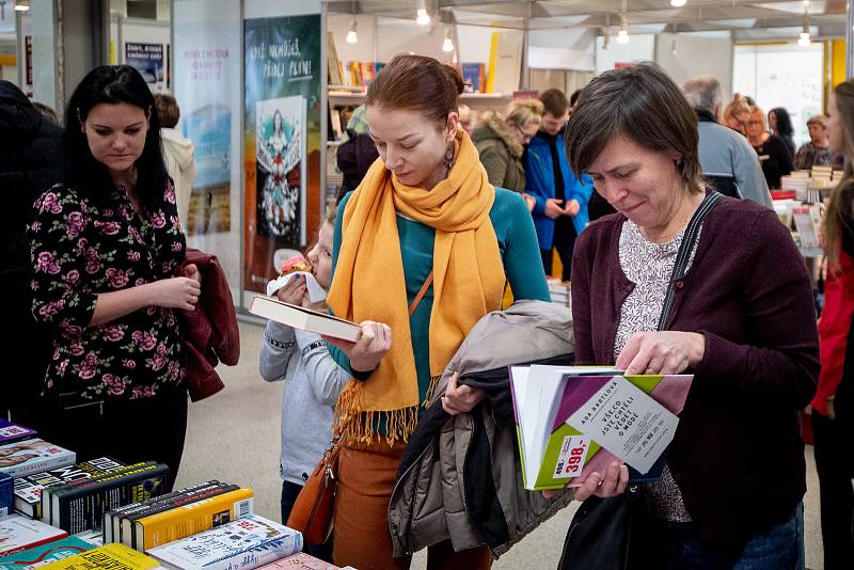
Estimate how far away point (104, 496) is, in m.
2.02
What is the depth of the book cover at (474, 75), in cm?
972.7
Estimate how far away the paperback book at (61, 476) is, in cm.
210.4
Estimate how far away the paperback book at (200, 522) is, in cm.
191.0
